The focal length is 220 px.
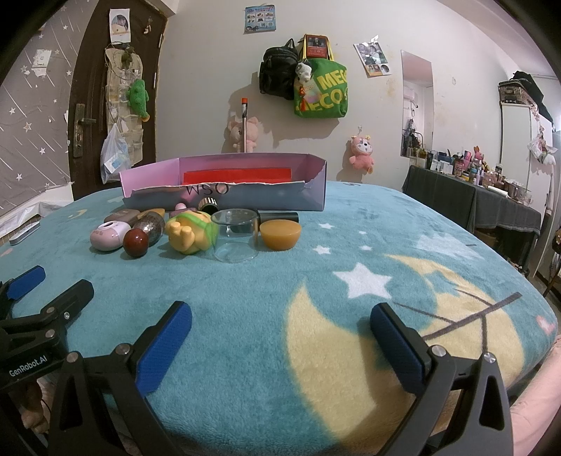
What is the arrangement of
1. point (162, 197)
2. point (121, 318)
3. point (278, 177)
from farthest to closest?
point (278, 177) > point (162, 197) > point (121, 318)

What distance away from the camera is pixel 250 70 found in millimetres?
1041

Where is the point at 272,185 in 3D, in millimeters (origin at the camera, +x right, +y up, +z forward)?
(-10, 72, 262)

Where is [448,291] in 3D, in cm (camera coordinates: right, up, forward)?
(12.9, -3.7, 12.5)

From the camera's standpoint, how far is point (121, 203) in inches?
13.54

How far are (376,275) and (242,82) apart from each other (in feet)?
4.741

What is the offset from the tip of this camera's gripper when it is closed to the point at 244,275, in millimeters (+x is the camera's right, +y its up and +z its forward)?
(-27, 14, 22)

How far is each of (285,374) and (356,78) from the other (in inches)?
62.38

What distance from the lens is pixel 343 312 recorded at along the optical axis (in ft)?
0.385

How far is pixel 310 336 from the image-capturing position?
102 millimetres

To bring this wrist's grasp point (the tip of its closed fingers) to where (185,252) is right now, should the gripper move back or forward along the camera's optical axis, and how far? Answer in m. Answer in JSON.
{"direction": "forward", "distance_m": 0.042}

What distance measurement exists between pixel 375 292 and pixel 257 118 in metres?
1.364

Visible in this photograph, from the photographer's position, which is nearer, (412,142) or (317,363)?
(317,363)

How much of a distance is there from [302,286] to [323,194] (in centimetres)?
17.1

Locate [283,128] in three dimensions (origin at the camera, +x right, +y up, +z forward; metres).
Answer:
(0.018, 0.729, 1.229)

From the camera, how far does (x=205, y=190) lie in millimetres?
263

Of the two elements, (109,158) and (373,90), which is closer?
(109,158)

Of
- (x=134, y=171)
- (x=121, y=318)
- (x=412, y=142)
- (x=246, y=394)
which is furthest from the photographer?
(x=412, y=142)

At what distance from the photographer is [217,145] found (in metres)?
1.274

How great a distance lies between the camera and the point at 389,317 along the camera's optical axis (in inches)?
3.45

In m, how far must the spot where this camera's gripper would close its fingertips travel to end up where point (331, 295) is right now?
0.031

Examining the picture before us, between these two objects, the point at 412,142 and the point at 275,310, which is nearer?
the point at 275,310

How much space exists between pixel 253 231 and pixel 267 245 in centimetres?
2.3

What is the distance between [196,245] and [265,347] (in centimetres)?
10.9

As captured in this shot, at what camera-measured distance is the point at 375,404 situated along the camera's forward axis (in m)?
0.064

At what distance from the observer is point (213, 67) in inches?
39.97

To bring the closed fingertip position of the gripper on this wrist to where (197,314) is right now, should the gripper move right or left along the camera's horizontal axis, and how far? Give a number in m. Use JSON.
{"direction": "left", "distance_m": 0.049}
